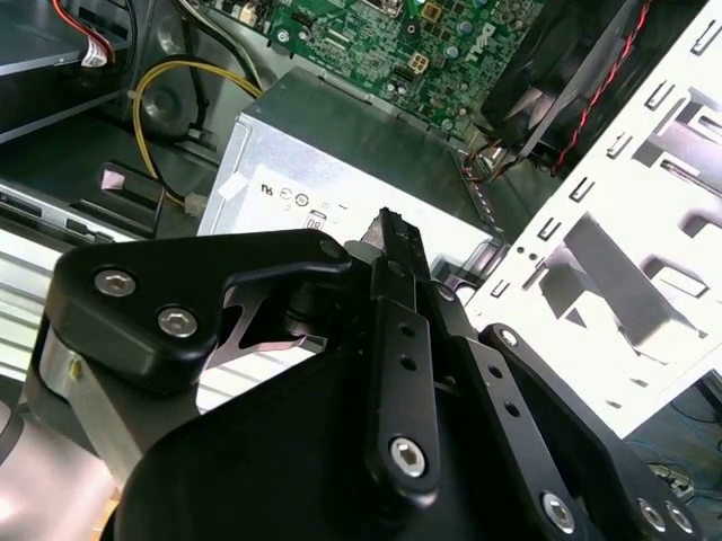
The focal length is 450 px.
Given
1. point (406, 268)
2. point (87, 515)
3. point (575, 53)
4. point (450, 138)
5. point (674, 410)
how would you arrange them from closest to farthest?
point (406, 268) → point (575, 53) → point (450, 138) → point (87, 515) → point (674, 410)

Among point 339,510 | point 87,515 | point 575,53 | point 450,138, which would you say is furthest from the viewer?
point 87,515

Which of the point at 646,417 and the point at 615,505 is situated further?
the point at 646,417

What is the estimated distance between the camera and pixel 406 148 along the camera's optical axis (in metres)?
0.279

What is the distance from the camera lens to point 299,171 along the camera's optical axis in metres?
0.208

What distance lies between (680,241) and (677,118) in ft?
0.384

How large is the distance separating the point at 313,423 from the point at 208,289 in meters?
0.033

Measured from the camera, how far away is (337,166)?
20.6cm

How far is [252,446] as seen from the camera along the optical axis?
2.52 inches

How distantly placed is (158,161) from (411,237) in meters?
0.254

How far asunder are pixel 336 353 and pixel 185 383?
0.030 metres

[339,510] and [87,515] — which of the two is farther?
[87,515]

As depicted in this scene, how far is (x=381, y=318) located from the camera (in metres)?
0.095

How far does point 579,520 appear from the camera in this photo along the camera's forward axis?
6.7 cm

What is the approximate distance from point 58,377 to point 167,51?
310 millimetres

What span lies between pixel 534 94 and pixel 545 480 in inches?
8.54

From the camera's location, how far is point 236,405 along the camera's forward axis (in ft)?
0.230

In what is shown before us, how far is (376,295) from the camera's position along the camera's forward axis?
0.106m

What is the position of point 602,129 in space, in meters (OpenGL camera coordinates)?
(0.100, 0.056, -0.181)

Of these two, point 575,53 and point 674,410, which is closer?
point 575,53

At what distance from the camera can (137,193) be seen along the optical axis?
224 millimetres

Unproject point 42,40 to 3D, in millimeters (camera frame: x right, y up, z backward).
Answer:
(-178, 127, -248)

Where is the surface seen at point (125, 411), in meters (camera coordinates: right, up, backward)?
(-0.037, -0.023, -0.069)
